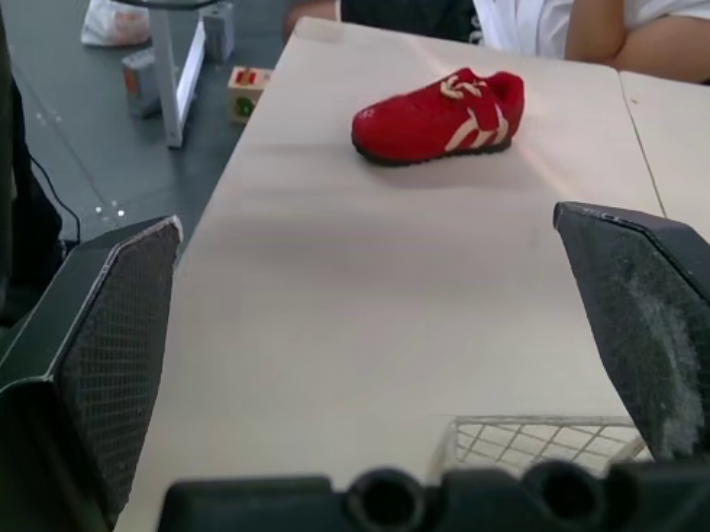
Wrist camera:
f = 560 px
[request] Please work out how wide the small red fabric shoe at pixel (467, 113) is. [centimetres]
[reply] approx. 6.6 cm
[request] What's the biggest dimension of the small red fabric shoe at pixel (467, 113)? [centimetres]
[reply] approx. 15.2 cm
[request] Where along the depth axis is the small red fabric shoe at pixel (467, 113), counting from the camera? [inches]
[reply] approx. 18.8 in
